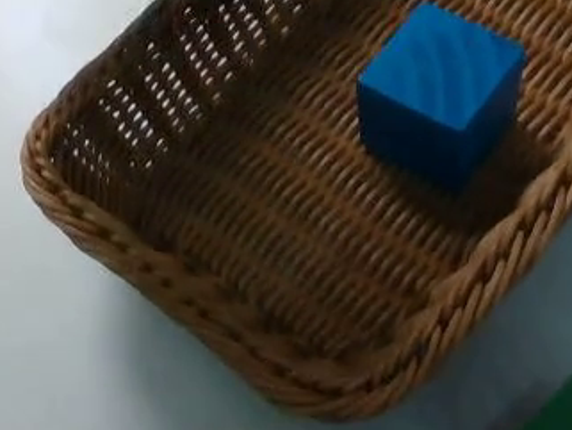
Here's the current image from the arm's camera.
### Going by depth from the camera, is the surface at [455, 322] the nearer one relative to the surface at [104, 106]? Yes or no?
yes

### Camera distance of the surface at [36, 166]?
Maybe 44 cm.

### how about the surface at [471, 209], is it farther than 20 cm from the camera
Yes or no?
yes

### How far does the surface at [471, 209] sit from the surface at [549, 125]?
roughly 5 cm

### How far away from the viewer does the surface at [41, 380] sit?
Roughly 47 cm.

### Estimate the distance from the camera to the surface at [180, 95].
Maybe 50 cm.

### camera to the surface at [549, 125] distance pls
It's roughly 49 cm from the lens.

